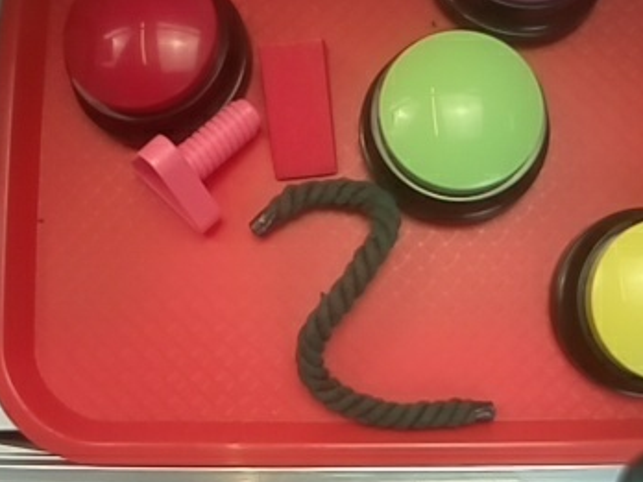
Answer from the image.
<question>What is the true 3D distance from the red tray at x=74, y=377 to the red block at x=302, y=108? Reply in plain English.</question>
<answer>I get 16.3 centimeters.</answer>
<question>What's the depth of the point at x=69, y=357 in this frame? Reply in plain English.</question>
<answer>29.0 centimeters from the camera.</answer>
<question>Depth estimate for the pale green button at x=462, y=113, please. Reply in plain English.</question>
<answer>Its depth is about 25.7 centimeters.</answer>
